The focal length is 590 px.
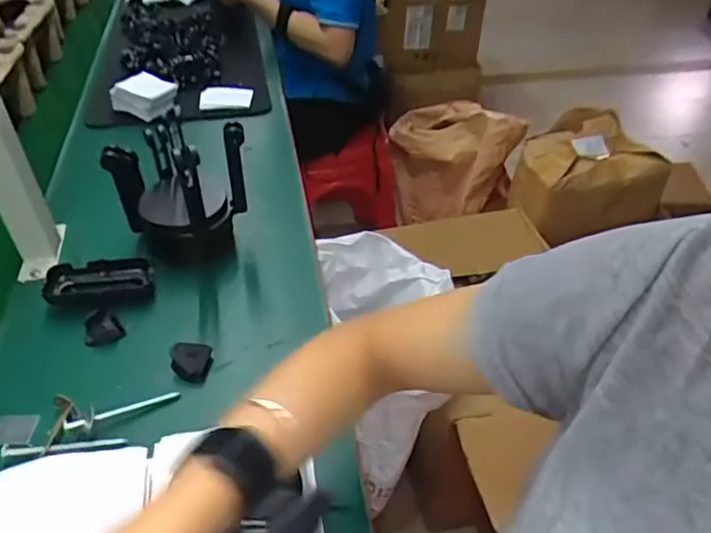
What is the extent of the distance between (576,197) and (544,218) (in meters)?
0.080

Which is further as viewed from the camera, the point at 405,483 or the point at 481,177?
the point at 481,177

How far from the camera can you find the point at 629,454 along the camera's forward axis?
0.245 meters

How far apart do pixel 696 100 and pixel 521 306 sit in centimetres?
240.6

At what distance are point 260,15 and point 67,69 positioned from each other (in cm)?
38.0

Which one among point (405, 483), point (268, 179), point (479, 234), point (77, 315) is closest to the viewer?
point (77, 315)

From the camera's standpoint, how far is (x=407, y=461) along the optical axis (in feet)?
3.343

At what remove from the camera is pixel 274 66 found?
3.654 feet

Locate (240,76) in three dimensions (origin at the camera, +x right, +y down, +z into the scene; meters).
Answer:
(-0.205, -0.339, 1.047)

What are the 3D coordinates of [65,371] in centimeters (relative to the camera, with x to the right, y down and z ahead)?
(-27.9, 10.1, 56.4)

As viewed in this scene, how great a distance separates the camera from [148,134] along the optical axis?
2.194 feet

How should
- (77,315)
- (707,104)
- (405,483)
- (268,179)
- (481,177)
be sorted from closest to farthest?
1. (77,315)
2. (268,179)
3. (405,483)
4. (481,177)
5. (707,104)

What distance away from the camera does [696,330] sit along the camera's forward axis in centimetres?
23.2

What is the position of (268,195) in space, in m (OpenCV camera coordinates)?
(-0.117, -0.096, 0.789)

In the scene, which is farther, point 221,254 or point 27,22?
point 27,22

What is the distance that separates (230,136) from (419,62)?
162.8 centimetres

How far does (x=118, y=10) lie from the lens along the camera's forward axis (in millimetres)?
1245

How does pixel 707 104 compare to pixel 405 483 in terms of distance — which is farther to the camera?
pixel 707 104

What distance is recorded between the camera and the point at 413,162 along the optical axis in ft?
5.067

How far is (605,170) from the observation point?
125.9 centimetres

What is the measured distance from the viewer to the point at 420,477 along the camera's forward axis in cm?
107.0

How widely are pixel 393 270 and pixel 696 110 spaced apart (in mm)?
1783

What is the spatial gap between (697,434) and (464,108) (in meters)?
1.316
